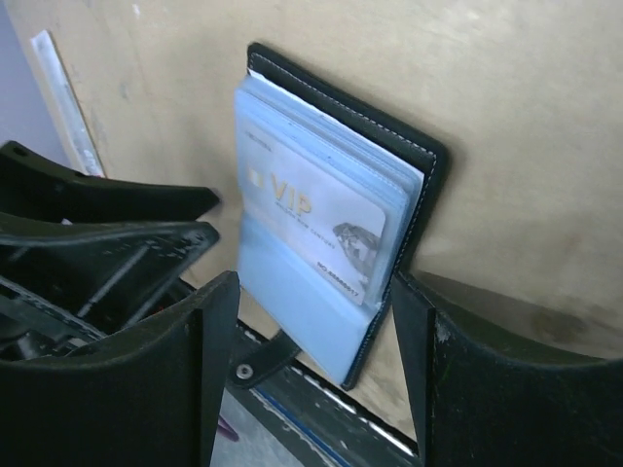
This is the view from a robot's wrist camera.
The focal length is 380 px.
Of pixel (95, 94) and pixel (286, 376), is the latter farther from the camera? (Y/N) Answer: N
Of pixel (311, 128) and pixel (594, 246), is the latter farther from the camera? (Y/N) Answer: N
Of pixel (28, 180) and pixel (238, 352), is the latter farther from the camera? (Y/N) Answer: Y
